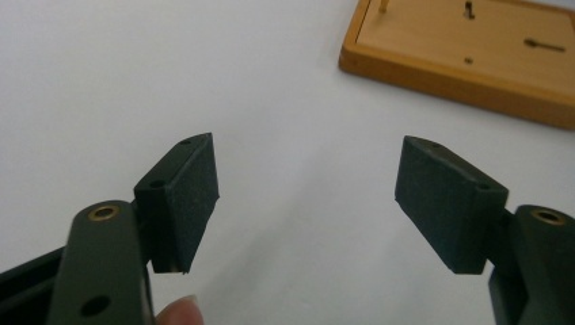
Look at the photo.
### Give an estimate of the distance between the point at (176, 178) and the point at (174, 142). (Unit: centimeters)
11.4

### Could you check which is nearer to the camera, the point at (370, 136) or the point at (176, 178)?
point at (176, 178)

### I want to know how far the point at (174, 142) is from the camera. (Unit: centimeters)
18.1

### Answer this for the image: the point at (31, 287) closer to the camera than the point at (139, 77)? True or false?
True.

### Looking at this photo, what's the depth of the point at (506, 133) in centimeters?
19.7

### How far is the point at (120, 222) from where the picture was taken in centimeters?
6.7

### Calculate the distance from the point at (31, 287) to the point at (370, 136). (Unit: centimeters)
17.4

